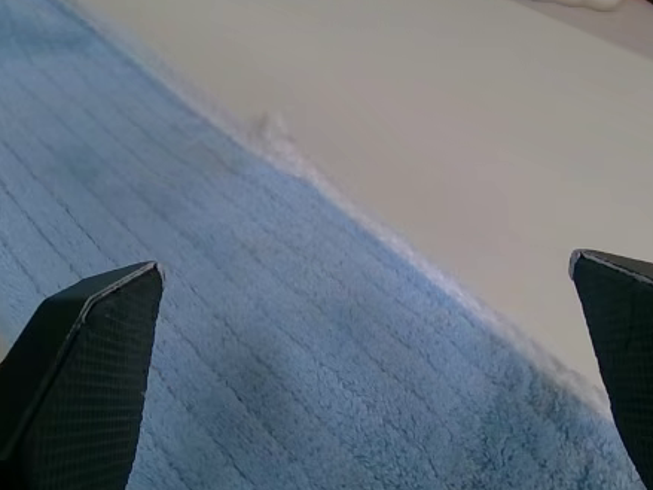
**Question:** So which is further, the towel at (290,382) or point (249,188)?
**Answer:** point (249,188)

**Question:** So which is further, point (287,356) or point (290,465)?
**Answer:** point (287,356)

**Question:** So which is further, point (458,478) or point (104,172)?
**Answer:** point (104,172)

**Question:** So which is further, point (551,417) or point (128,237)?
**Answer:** point (128,237)

